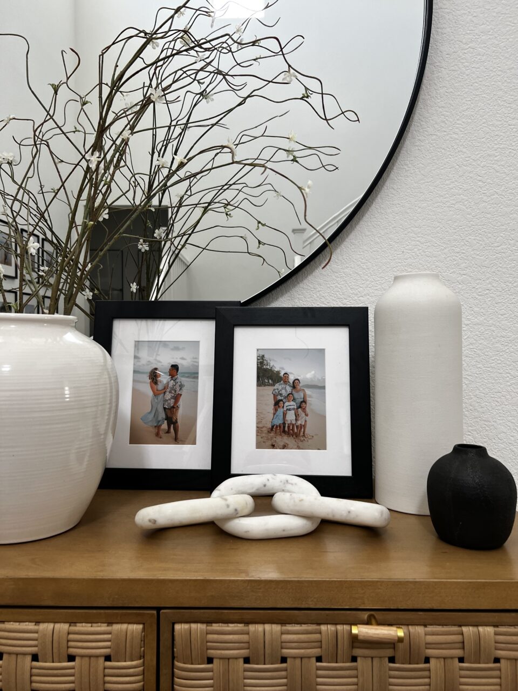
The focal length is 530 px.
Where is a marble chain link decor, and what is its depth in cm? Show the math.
Position in the image: (263, 527)
Opposite edges: (135, 517), (385, 508)
Span in the image = √((385 − 135)² + (517 − 508)²) = 250 px
True span ≈ 34.2 cm
Depth = focal length × true span / span in the image = 530 × 34.2 / 250 = 72.5 cm
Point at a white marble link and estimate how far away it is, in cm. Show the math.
Position in the image: (194, 512)
Opposite edges: (135, 520), (253, 502)
Span in the image = √((253 − 135)² + (520 − 502)²) = 119 px
True span ≈ 16.0 cm
Depth = focal length × true span / span in the image = 530 × 16.0 / 119 = 71.3 cm
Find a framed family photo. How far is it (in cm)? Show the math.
Position in the image: (293, 397)
Opposite edges: (267, 308), (324, 495)
Span in the image = √((324 − 267)² + (495 − 308)²) = 195 px
True span ≈ 32.7 cm
Depth = focal length × true span / span in the image = 530 × 32.7 / 195 = 88.9 cm
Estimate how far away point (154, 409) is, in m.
0.903
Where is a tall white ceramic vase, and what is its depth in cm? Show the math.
Position in the image: (416, 387)
Opposite edges: (407, 511), (424, 273)
Span in the image = √((424 − 407)² + (511 − 273)²) = 239 px
True span ≈ 35.9 cm
Depth = focal length × true span / span in the image = 530 × 35.9 / 239 = 79.6 cm
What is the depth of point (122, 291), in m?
1.007
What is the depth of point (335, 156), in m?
0.970
